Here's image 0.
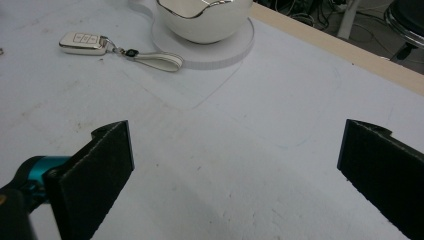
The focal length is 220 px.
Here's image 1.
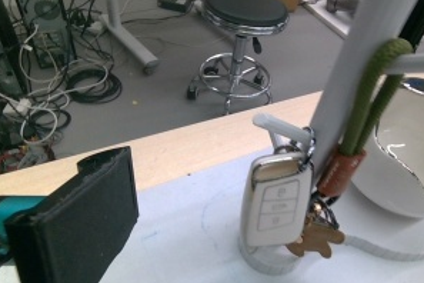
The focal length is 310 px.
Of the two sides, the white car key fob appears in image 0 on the left.
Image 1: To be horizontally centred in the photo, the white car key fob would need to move left.
